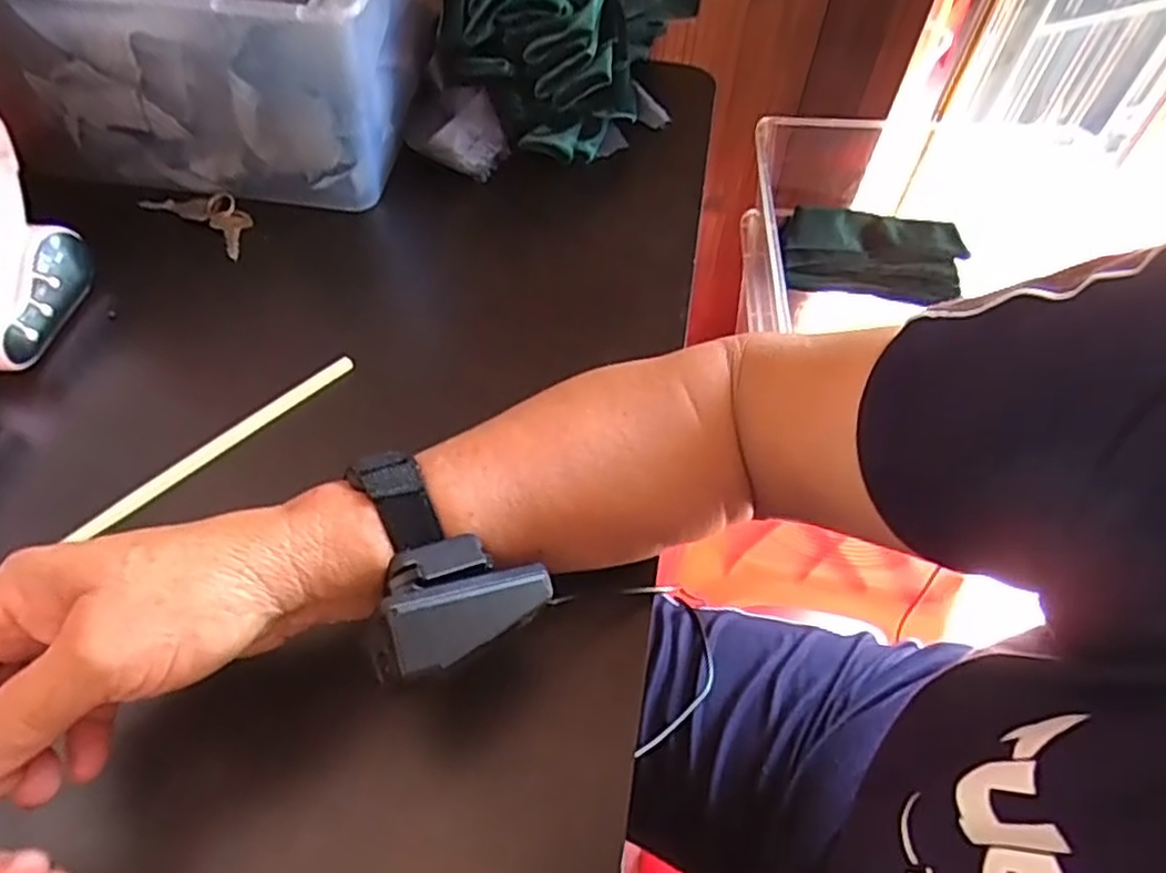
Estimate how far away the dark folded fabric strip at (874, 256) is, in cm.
72.7
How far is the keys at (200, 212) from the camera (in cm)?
49.9
